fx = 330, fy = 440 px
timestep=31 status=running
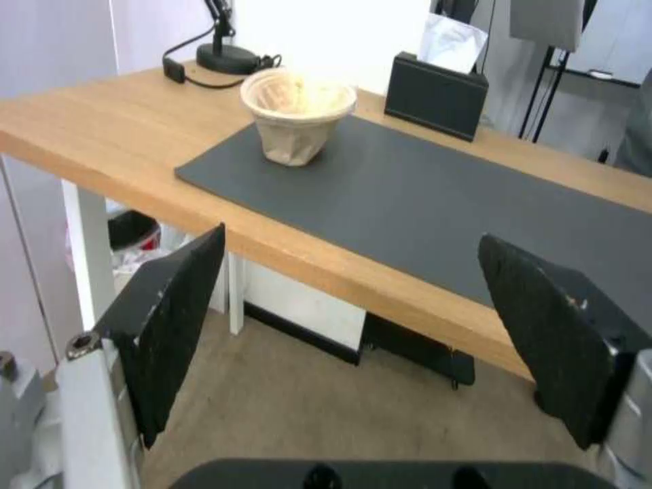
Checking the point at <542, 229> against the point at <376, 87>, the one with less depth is the point at <542, 229>.
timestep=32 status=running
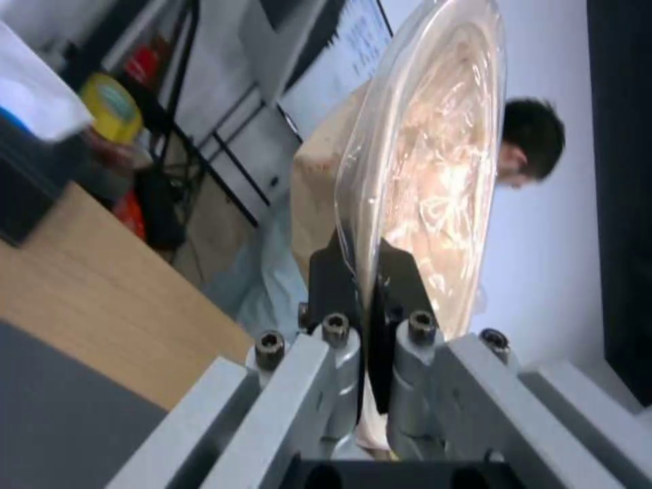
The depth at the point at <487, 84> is 17.2 cm.
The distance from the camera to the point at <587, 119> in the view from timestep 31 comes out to 255.5 cm.
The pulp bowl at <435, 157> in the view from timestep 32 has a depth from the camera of 17.6 cm.
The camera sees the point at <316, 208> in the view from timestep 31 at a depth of 36.4 cm.
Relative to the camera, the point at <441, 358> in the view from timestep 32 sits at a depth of 8.8 cm.
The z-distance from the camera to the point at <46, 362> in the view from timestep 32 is 41.8 cm.
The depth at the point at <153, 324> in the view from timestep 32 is 59.0 cm.
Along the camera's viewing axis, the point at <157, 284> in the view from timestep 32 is 64.8 cm out.
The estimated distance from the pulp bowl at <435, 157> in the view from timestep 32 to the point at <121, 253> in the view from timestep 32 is 61.1 cm.
